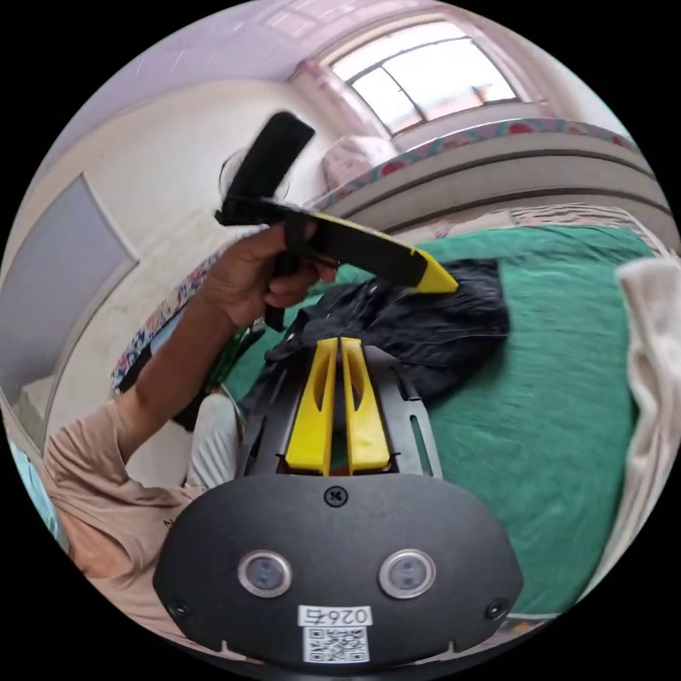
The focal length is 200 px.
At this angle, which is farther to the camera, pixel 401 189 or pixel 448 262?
pixel 401 189

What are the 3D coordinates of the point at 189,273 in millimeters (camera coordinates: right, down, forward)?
(-1164, -540, 1188)

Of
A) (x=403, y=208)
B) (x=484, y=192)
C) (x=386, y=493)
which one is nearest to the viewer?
(x=386, y=493)

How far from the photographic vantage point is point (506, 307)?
27.2 cm

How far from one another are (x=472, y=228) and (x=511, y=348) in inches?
21.71

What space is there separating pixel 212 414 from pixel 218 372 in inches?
13.32

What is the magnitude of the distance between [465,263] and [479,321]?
216 mm

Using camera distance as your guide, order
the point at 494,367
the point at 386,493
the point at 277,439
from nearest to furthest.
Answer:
the point at 386,493, the point at 277,439, the point at 494,367

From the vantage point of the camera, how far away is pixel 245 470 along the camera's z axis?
0.182 ft

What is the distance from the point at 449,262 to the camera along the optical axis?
1.490 feet

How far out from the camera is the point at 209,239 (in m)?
1.27

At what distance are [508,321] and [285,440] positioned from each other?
14.13 inches

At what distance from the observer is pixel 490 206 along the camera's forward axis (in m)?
0.83

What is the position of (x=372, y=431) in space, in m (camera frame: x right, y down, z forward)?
(0.011, 0.032, 0.069)

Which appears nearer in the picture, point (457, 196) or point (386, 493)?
point (386, 493)

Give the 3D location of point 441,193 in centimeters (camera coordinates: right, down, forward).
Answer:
(61.3, -94.3, 94.0)

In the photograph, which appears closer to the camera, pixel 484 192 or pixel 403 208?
pixel 484 192

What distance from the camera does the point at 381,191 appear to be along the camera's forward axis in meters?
1.12

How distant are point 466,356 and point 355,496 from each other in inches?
11.82

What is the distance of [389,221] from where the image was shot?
1286 millimetres

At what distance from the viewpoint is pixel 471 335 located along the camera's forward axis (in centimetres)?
28.1

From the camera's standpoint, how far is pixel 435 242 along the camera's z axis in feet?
1.91

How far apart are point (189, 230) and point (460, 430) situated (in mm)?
1954
